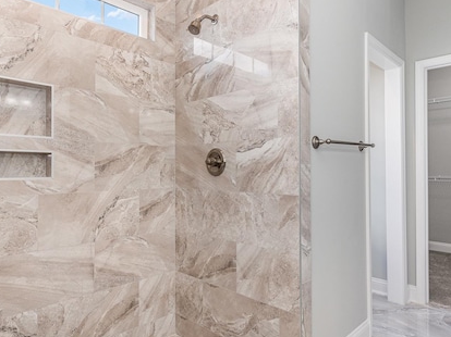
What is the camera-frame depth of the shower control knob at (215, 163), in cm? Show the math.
Opposite edges: (215, 147), (215, 176)
True size across the view ≈ 18.0 cm
Size in pixels = 176 − 147 = 29 px
Focal length ≈ 330 px
Distance = focal length × true size ÷ size in pixels = 330 × 18.0 ÷ 29 = 204.8 cm
